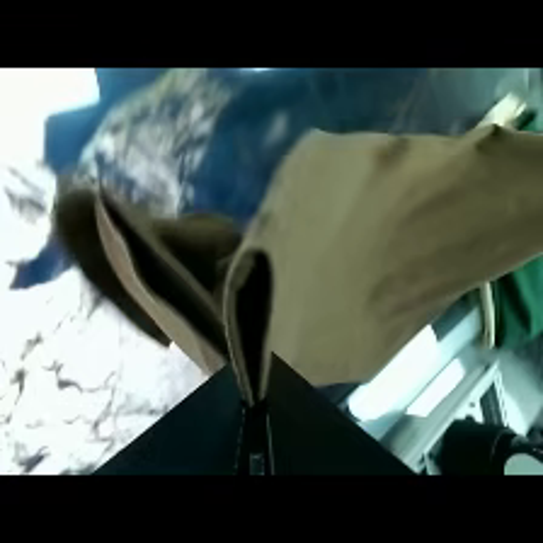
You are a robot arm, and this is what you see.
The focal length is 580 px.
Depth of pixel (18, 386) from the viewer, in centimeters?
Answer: 45.2 cm
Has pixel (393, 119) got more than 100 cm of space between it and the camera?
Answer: no
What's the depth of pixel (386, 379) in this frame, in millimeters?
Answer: 732 mm
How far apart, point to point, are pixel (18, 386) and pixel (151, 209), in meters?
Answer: 0.182 m
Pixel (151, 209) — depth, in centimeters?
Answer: 51.0 cm
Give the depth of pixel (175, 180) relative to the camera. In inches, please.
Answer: 20.6 in
